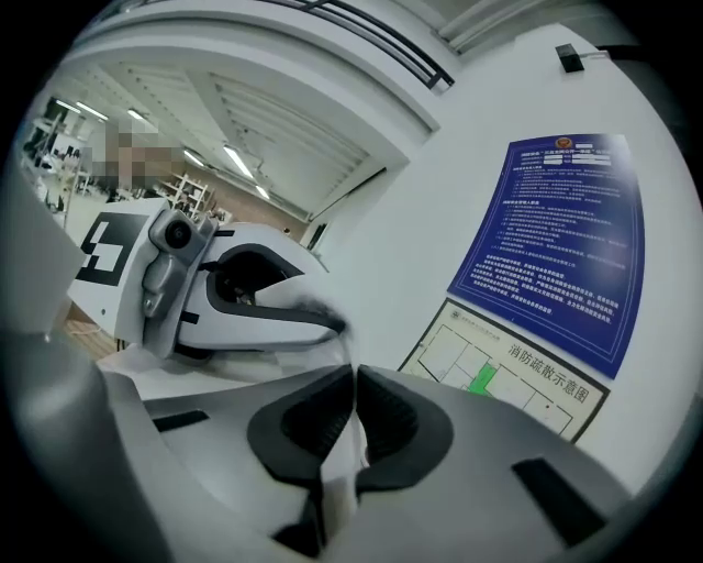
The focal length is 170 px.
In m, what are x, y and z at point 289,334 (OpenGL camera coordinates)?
(-0.040, -0.031, -0.093)

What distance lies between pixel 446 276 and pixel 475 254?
0.246ft

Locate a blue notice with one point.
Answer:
(567, 242)

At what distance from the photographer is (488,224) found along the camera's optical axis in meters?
0.283

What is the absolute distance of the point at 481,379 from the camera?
19.2 centimetres

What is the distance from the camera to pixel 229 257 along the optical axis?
0.328 feet

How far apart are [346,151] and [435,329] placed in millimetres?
1813

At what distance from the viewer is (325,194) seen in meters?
2.846

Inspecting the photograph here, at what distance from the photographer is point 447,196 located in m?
0.433

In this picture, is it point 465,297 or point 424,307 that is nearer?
point 465,297

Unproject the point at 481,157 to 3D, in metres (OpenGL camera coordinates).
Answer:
(0.376, 0.375, -0.354)

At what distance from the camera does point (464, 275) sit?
0.295 metres

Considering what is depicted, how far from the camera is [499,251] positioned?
24.6 centimetres

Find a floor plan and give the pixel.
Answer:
(506, 368)

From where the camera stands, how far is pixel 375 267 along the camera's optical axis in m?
0.617

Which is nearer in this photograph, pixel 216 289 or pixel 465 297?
pixel 216 289

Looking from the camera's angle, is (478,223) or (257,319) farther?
(478,223)

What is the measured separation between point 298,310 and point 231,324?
4.2 centimetres

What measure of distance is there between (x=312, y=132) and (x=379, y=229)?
147.2 cm
